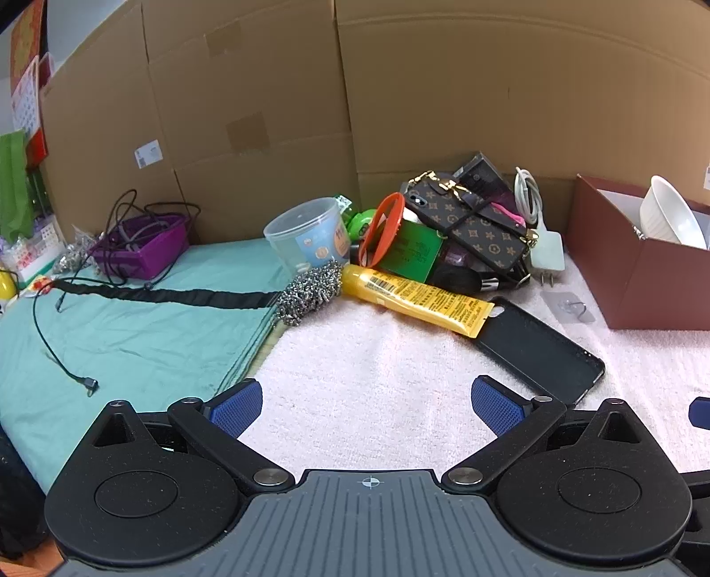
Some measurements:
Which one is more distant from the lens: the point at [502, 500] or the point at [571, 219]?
The point at [571, 219]
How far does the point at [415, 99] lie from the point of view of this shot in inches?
14.0 inches
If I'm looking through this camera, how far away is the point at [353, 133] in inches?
15.9 inches
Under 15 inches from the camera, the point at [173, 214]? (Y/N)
N
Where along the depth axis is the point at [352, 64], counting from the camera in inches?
13.5 inches
